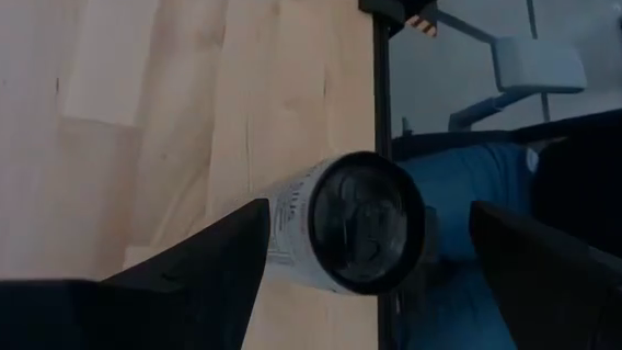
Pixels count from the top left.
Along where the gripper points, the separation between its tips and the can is 2.3 centimeters.
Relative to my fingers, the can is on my left.
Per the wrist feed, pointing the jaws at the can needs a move down.
